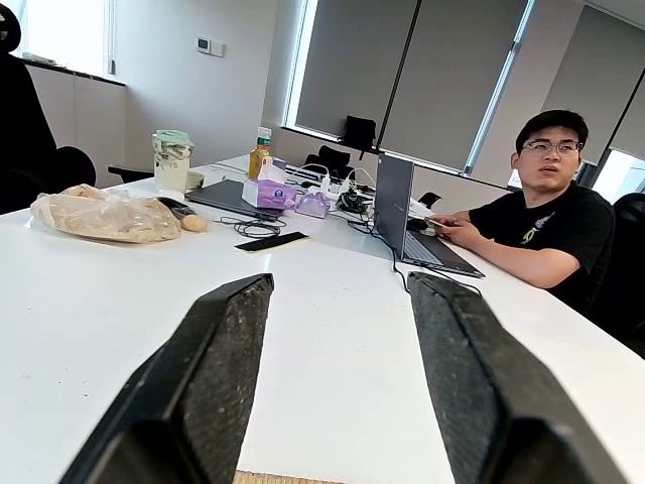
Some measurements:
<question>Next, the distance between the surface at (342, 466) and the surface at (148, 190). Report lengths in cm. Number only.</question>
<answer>75</answer>
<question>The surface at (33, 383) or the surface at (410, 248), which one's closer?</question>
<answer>surface at (33, 383)</answer>
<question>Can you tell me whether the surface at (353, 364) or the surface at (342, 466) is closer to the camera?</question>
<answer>surface at (342, 466)</answer>
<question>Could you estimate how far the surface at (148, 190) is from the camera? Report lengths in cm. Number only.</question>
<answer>74</answer>
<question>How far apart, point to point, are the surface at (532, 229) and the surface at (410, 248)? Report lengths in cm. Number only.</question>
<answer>49</answer>
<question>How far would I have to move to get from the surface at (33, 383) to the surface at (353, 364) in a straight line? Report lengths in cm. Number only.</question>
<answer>29</answer>
